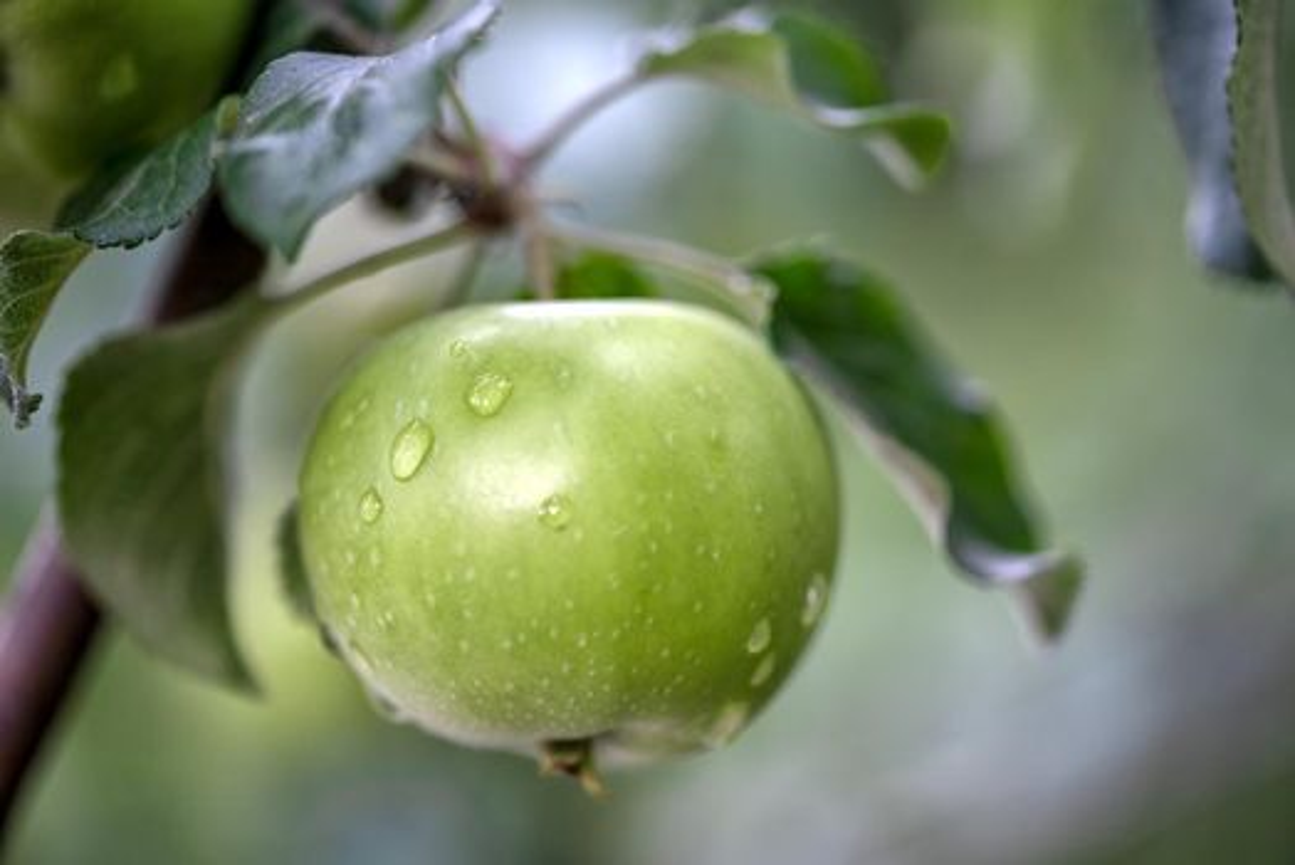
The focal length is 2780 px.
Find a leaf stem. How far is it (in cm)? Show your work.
Pixel: (683, 265)
Endpoints: (552, 226), (769, 302)
Size in pixels = √((769 - 552)² + (302 - 226)²) = 230 px
Real size ≈ 3.1 cm
Distance = focal length · real size / size in pixels = 2780 · 3.1 / 230 = 37.5 cm
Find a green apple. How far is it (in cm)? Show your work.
Pixel: (572, 525)
Endpoints: (305, 515), (834, 535)
Size in pixels = √((834 - 305)² + (535 - 515)²) = 529 px
Real size ≈ 6.2 cm
Distance = focal length · real size / size in pixels = 2780 · 6.2 / 529 = 32.6 cm
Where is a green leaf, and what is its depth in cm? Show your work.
Pixel: (920, 426)
Endpoints: (792, 253), (1063, 624)
Size in pixels = √((1063 - 792)² + (624 - 253)²) = 459 px
Real size ≈ 6.4 cm
Distance = focal length · real size / size in pixels = 2780 · 6.4 / 459 = 38.8 cm
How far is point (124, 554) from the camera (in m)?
0.374
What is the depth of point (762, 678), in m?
0.337
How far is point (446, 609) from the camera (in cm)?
32.0
